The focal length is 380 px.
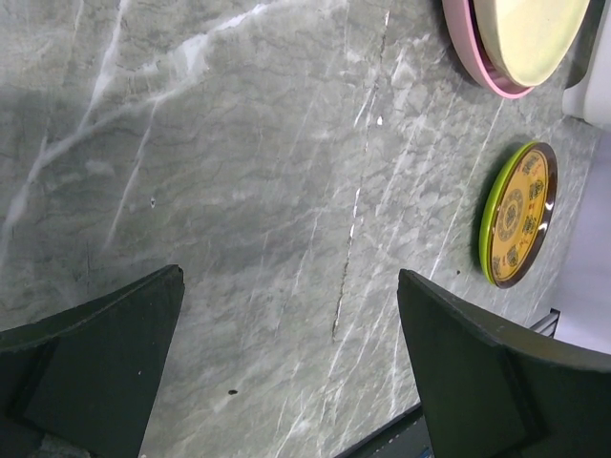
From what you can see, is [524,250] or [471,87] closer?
[471,87]

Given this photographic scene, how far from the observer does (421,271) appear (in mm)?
310

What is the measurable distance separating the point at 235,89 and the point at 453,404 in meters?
0.140

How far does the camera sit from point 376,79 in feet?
0.707

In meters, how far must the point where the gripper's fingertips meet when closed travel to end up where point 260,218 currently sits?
0.046

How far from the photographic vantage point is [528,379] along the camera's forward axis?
0.202 ft

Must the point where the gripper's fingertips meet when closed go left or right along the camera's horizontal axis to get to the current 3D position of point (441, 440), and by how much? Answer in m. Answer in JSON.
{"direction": "right", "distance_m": 0.043}

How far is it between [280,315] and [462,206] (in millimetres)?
205

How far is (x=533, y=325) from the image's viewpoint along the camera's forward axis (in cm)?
61.5

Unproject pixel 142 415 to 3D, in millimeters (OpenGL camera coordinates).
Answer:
(-50, -57, -114)

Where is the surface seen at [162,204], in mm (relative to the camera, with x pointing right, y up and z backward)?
(-57, 11, -151)

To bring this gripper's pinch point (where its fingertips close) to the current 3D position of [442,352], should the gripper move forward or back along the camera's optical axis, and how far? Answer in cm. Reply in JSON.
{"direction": "back", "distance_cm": 5.0}

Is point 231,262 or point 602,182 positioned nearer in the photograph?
point 231,262

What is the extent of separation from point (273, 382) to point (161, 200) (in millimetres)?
131

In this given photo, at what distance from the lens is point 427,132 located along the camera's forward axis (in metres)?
0.263

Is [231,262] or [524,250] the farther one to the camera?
[524,250]

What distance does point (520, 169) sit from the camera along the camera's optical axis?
0.373 meters

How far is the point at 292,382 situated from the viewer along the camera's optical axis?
235mm

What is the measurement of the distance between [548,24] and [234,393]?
327mm

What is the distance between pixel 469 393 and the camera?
0.274 ft

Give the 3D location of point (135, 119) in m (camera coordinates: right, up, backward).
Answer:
(-0.062, 0.041, -0.136)

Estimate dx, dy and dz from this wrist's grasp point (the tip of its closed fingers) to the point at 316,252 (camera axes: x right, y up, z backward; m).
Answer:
(0.013, 0.005, -0.070)

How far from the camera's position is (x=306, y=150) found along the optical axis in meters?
0.194

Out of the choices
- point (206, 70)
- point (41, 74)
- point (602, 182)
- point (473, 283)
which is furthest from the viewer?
point (602, 182)

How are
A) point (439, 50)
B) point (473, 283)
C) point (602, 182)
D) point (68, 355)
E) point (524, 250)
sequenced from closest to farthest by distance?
point (68, 355) < point (439, 50) < point (473, 283) < point (524, 250) < point (602, 182)

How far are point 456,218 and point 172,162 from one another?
25.9 cm

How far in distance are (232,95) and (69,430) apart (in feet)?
0.427
